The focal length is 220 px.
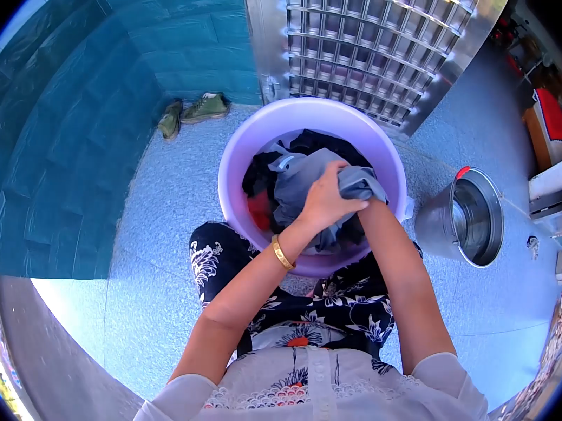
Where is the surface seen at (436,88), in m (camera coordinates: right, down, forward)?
(0.501, -0.395, 0.473)

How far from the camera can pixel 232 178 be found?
2.075ft

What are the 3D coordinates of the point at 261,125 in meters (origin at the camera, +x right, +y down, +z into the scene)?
(-0.063, -0.283, 0.672)

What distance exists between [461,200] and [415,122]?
35.0 centimetres

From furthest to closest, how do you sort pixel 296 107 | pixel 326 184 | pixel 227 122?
pixel 227 122 > pixel 296 107 > pixel 326 184

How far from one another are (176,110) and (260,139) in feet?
1.505

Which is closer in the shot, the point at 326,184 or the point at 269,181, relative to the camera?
the point at 326,184

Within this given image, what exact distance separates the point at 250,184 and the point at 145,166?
1.861 ft

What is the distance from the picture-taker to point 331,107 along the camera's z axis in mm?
633

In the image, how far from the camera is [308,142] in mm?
764

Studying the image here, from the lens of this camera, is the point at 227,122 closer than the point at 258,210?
No

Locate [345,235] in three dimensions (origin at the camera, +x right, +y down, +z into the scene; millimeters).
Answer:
(214, 81, 685)

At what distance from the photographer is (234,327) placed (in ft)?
0.916

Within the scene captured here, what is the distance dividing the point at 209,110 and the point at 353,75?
0.607m

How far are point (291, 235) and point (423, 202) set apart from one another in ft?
2.443

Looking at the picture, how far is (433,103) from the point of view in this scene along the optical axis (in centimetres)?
53.1

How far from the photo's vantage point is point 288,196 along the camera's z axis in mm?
695

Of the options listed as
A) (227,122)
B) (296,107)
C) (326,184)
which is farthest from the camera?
(227,122)

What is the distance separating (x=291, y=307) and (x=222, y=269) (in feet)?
0.526

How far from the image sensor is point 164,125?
80.1 centimetres

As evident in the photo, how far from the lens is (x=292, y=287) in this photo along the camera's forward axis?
71.7 centimetres

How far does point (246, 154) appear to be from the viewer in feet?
2.306
